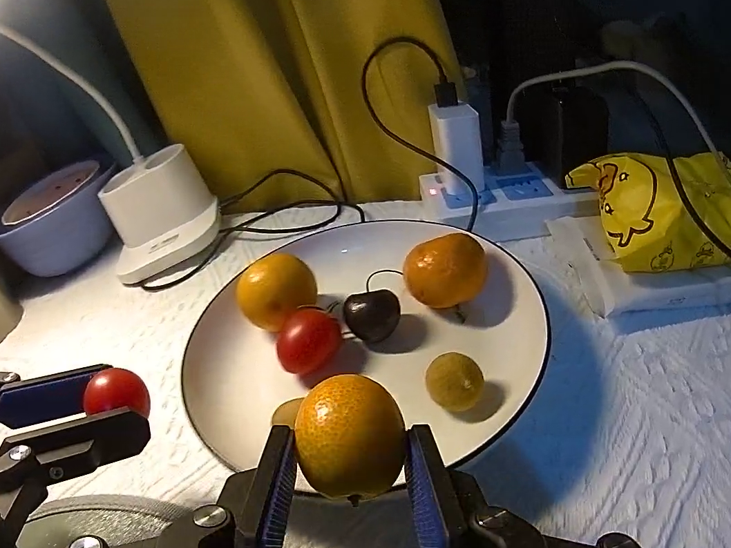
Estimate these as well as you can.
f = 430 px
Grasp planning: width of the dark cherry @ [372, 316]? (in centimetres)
2.8 cm.
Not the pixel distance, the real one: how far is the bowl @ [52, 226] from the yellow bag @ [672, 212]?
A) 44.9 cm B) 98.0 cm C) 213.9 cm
A)
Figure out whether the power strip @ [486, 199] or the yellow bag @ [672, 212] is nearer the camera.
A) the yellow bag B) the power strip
A)
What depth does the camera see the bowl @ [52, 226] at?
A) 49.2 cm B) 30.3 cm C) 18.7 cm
B)
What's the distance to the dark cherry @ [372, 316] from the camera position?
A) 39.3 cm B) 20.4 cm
B)
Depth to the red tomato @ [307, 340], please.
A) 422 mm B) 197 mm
B)
